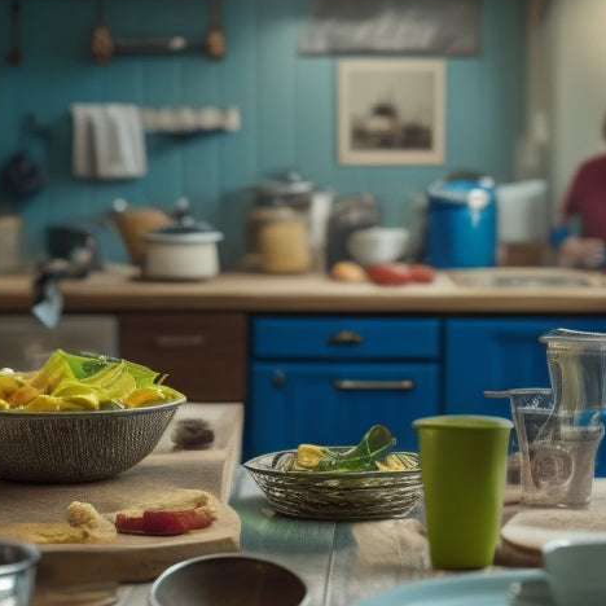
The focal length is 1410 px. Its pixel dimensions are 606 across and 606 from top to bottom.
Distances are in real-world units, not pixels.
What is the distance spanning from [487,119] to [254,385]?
1.44 m

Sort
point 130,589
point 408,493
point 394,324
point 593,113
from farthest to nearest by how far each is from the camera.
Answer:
point 593,113, point 394,324, point 408,493, point 130,589

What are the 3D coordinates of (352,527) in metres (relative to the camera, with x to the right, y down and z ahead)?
(0.05, 0.24, 1.49)

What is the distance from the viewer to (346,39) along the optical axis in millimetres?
4788

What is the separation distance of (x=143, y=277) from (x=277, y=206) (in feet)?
1.84

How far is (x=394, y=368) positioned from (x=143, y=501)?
2.48m

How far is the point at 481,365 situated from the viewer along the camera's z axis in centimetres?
395

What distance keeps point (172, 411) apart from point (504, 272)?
9.24 feet

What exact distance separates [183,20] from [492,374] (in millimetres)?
1696

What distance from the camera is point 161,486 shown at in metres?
1.61

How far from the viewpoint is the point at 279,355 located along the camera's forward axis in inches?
156

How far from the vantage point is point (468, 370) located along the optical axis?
13.0 feet

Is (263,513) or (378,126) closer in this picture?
(263,513)

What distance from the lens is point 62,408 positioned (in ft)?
5.25

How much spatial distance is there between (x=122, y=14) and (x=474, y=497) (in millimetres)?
3738

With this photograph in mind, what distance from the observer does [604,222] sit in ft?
14.7

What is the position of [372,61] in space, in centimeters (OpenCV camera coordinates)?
(24, -82, 480)

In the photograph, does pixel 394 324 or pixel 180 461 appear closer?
pixel 180 461

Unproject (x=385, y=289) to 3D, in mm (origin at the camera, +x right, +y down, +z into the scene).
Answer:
(233, -39, 4005)

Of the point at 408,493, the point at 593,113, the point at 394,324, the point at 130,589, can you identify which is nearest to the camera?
the point at 130,589

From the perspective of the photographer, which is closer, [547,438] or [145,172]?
[547,438]

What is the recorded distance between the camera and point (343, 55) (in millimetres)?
4801

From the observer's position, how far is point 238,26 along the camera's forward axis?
479 cm
